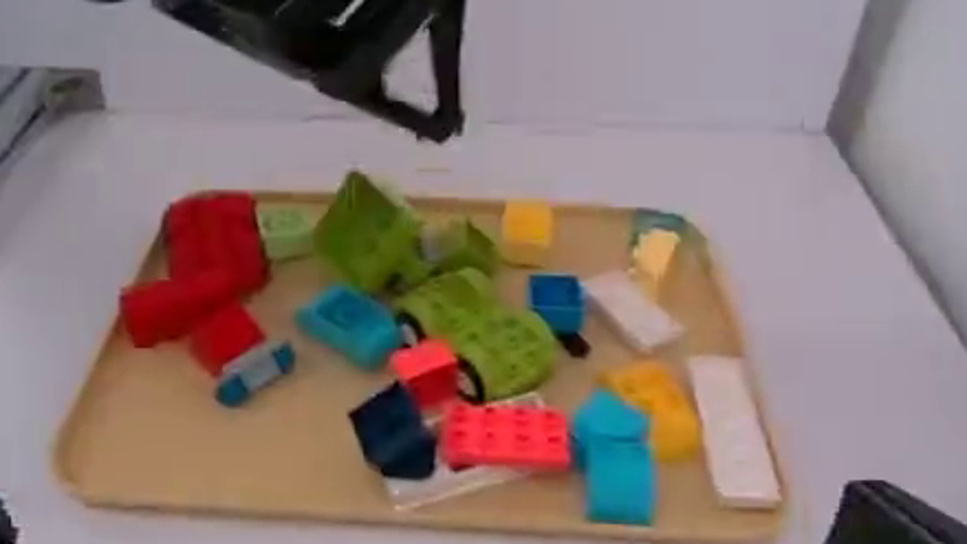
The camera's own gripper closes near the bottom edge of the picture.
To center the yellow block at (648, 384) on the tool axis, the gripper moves 4.9 inches to the right and 8.6 inches down.
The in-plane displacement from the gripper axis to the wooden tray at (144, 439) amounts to 5.9 inches to the left and 9.3 inches down.
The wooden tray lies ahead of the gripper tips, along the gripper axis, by 11.6 inches.
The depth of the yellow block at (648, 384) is 18.8 inches.
